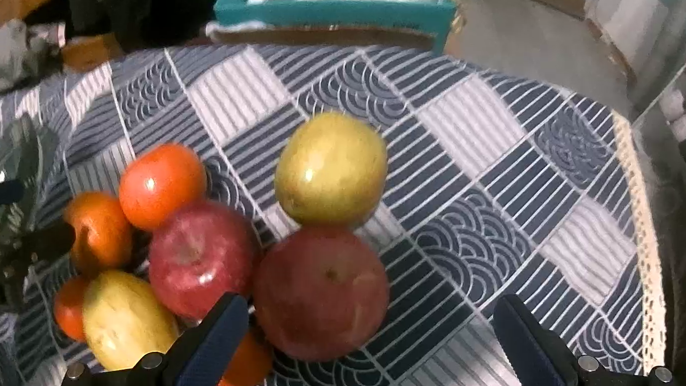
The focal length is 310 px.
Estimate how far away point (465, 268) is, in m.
0.209
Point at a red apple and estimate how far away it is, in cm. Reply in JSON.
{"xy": [321, 289], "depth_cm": 14.1}
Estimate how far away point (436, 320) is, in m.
0.194
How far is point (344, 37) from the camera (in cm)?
40.3
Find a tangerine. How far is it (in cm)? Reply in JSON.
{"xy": [164, 180], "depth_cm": 16.1}
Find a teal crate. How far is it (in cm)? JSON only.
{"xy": [433, 19], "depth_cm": 37.7}
